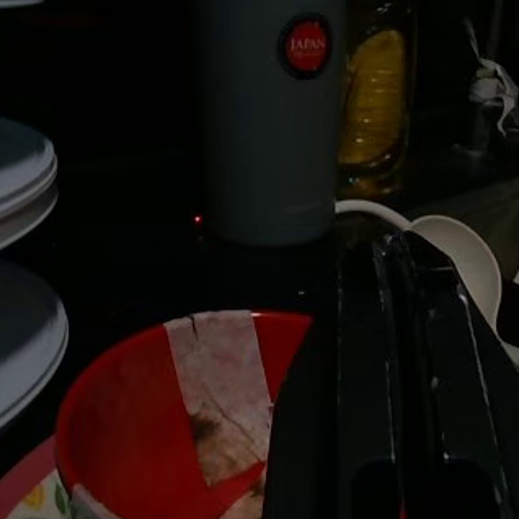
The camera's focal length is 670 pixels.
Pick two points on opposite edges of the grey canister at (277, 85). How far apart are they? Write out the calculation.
Real size ~ 10.5 cm
Endpoints: (198, 85), (340, 85)
Size in the image = 340 - 198 = 142 px
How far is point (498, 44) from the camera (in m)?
0.803
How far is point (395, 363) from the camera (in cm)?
7.7
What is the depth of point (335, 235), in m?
0.546
